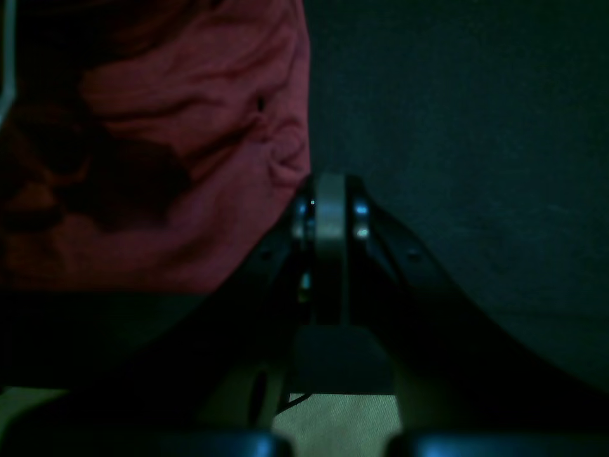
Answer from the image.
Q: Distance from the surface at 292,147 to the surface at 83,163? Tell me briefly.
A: That's roughly 11.2 centimeters.
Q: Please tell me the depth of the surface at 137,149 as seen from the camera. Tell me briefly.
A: It's roughly 19.6 centimeters from the lens.
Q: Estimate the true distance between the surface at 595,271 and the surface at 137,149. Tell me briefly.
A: It comes to 28.3 centimeters.
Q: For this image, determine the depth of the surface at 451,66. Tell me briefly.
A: Estimated at 19.3 centimeters.
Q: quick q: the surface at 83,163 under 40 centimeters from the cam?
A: Yes
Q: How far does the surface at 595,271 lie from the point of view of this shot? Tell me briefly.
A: The camera is 20.3 centimeters from the surface at 595,271.
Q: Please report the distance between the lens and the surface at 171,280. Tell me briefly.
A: It's 20.4 centimeters away.
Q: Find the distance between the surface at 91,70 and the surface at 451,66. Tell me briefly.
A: 19.6 centimeters
